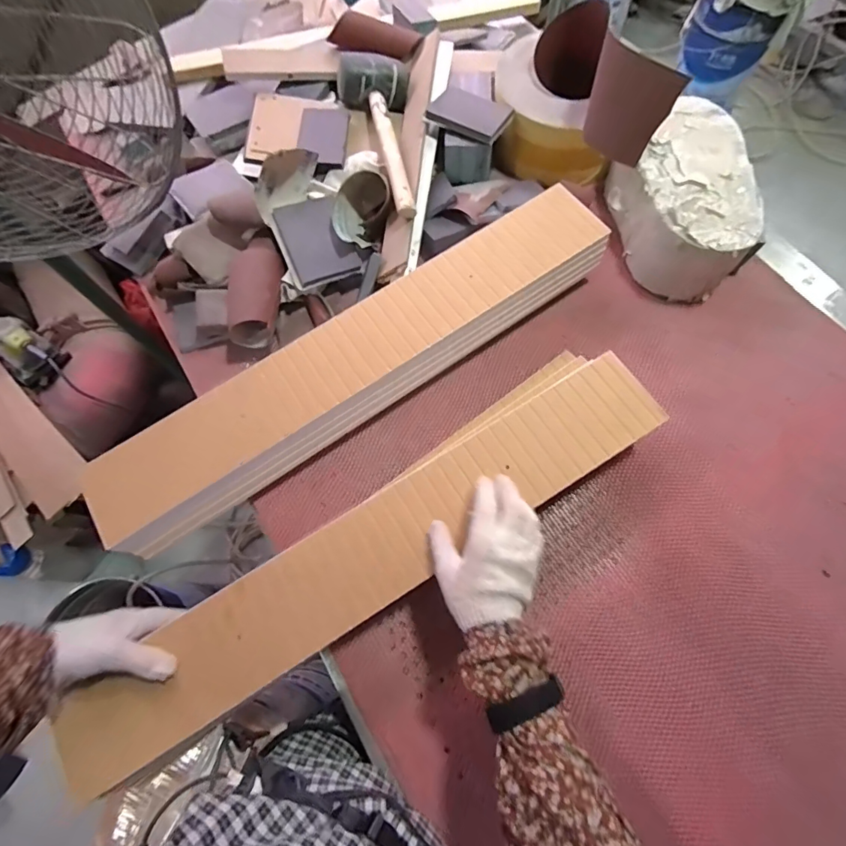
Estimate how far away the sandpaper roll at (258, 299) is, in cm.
70.5
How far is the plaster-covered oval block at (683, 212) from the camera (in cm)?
71.6
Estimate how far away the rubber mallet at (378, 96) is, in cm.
74.0
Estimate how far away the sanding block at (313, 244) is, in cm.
71.4
